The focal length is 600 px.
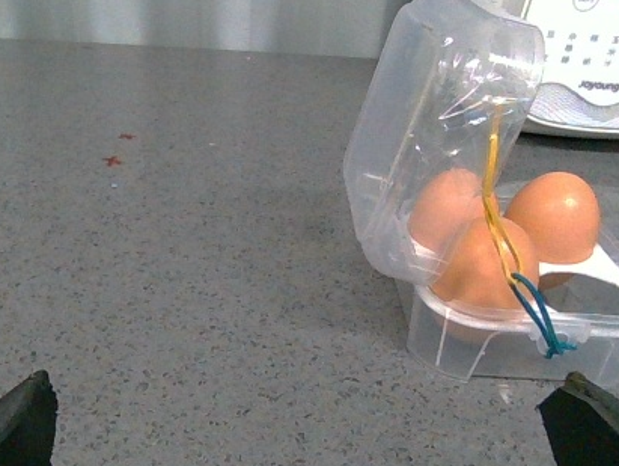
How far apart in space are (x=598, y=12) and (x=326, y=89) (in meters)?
0.248

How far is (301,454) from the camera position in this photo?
0.211 meters

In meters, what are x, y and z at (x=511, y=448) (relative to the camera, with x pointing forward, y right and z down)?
(0.225, 0.074, 0.080)

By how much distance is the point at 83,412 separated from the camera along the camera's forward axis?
214 mm

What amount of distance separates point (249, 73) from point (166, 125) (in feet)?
0.641

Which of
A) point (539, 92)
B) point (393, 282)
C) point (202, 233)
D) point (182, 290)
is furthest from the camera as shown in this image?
point (539, 92)

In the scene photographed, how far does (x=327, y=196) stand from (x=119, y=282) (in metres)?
0.160

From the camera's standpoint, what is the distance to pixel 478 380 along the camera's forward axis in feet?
0.842

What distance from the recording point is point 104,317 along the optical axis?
263mm

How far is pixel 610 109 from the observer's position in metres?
0.499

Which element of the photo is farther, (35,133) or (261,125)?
(261,125)

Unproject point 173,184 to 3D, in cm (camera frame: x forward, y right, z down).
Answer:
(39.3, -9.0, -3.2)

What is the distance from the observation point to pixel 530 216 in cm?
28.9

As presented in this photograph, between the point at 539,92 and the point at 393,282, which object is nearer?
the point at 393,282

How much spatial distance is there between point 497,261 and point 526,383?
0.057 meters

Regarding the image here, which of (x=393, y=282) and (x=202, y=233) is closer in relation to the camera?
(x=393, y=282)

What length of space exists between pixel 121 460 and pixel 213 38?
2.033ft

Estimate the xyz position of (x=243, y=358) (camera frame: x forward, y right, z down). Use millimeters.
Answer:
(251, -28, 53)

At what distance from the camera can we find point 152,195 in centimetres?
37.6

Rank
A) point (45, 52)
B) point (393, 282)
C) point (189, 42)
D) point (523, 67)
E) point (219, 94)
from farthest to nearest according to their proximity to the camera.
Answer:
1. point (189, 42)
2. point (45, 52)
3. point (219, 94)
4. point (393, 282)
5. point (523, 67)

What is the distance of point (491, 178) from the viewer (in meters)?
0.227

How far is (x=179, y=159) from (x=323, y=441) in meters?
0.267

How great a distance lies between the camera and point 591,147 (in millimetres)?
540
